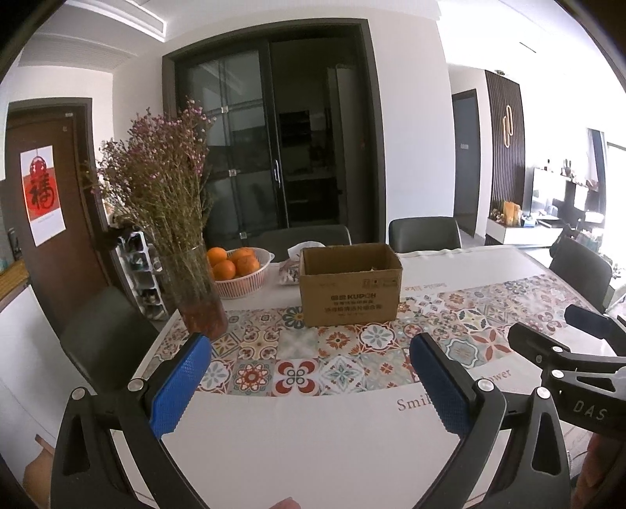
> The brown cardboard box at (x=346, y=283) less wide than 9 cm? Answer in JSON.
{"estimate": false}
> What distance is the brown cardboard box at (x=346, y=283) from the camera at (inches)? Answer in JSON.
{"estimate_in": 20.6}
